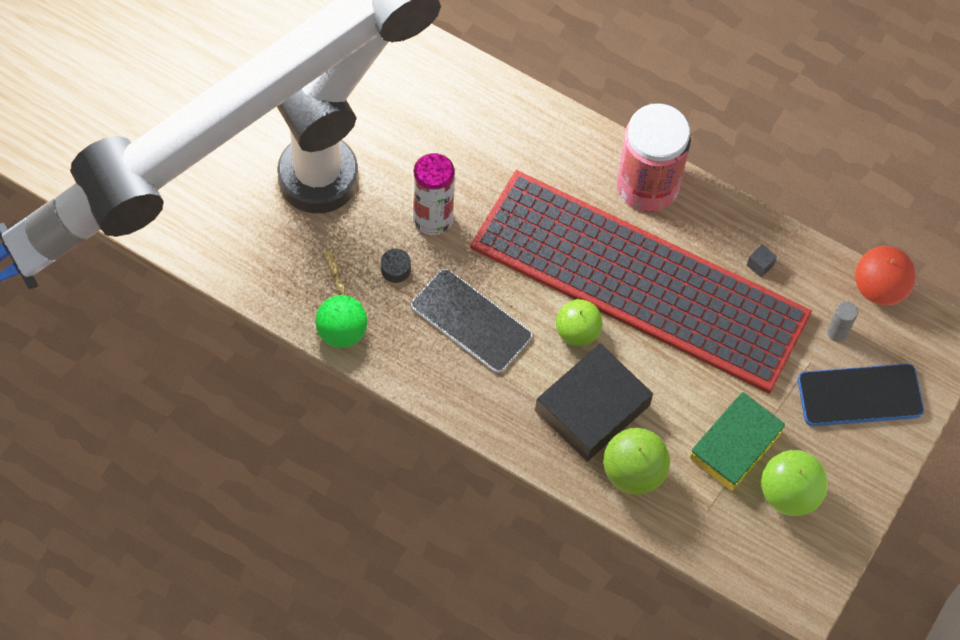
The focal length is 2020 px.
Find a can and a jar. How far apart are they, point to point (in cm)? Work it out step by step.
Can: pixel (433, 194), depth ≈ 255.8 cm
Jar: pixel (653, 158), depth ≈ 256.2 cm
Difference in the image plane ≈ 28.3 cm
Depth difference = 256.2 - 255.8 = 0.4 cm
Total distance = √(difference in the image plane² + depth difference²) = √(28.3² + 0.4²) = 28.3 cm
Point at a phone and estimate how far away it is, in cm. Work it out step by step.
Location: (471, 321)
Edges: (425, 286), (517, 355)
Size in pixels = √((517 - 425)² + (355 - 286)²) = 115 px
True size ≈ 15.2 cm
Distance = focal length · true size / size in pixels = 2020 · 15.2 / 115 = 267.0 cm
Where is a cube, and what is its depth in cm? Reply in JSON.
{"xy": [761, 260], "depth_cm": 263.3}
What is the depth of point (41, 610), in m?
3.383
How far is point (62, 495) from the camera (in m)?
3.471
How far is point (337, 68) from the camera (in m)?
2.445
